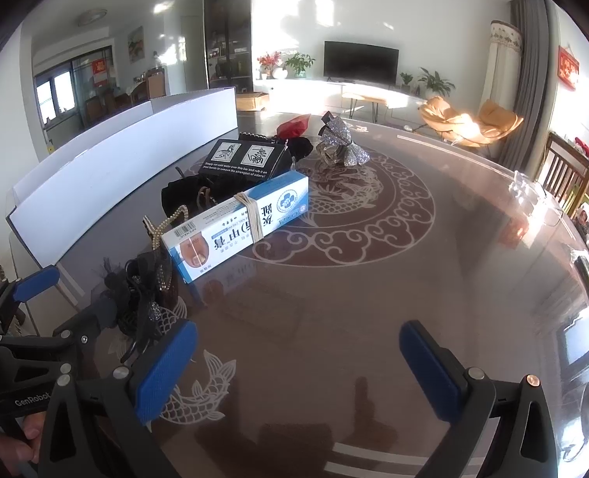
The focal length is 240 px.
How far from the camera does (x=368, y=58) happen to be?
2.119 metres

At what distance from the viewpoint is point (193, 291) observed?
0.595 ft

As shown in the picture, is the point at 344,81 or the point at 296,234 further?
the point at 344,81

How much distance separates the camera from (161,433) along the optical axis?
0.313ft

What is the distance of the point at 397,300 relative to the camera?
6.85 inches

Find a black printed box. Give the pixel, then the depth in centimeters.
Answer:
[242, 160], 26.2 centimeters

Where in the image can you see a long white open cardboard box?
(110, 179)

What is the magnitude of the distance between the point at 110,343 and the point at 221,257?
12.5 centimetres

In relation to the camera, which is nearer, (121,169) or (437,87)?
(121,169)

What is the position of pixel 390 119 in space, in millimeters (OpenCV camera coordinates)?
(1091, -1381, 2352)

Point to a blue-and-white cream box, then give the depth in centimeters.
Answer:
[238, 224], 19.5 centimeters

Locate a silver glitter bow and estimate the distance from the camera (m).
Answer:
(340, 142), 0.311 m

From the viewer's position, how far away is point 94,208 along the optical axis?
0.811 feet

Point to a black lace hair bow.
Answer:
[145, 296]

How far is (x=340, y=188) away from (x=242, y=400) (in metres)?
0.254

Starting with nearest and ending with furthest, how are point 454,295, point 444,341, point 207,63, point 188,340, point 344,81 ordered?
point 188,340 → point 444,341 → point 454,295 → point 344,81 → point 207,63

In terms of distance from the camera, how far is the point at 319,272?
0.644ft

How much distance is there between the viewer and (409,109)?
2199 mm

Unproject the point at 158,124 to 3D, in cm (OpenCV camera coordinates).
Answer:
(-21.8, -18.7, 31.1)

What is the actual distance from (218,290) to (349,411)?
131 mm

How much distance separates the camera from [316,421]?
111 millimetres

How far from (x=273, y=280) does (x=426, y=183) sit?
280mm
